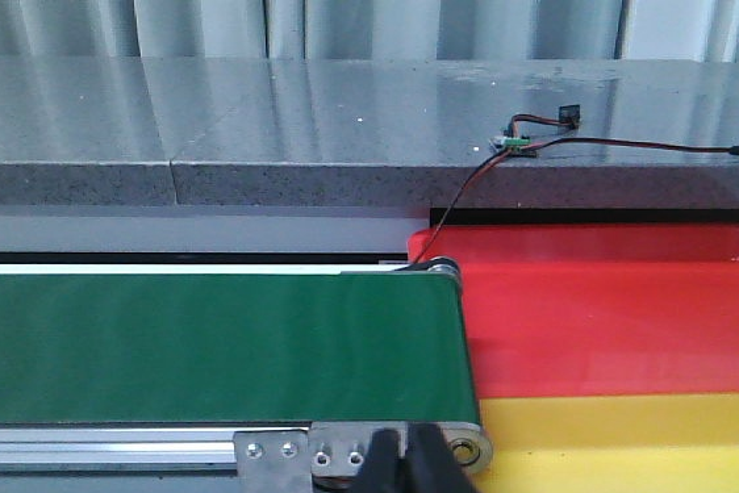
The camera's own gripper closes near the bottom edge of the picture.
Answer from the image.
Looking at the image, how far left or right of the fingertips is the red tray at (x=579, y=309)? Answer: Around 13.5cm to the right.
Looking at the image, how far left or right of the fingertips is the green conveyor belt at (x=82, y=347)? Answer: Around 17.2cm to the left.
How far is the red tray at (x=579, y=309) in front of your fingers, counting only the gripper's forward direction? Answer: Looks like 38.1cm.
how far ahead along the gripper direction is the green conveyor belt at (x=82, y=347) Answer: 21.2cm ahead.
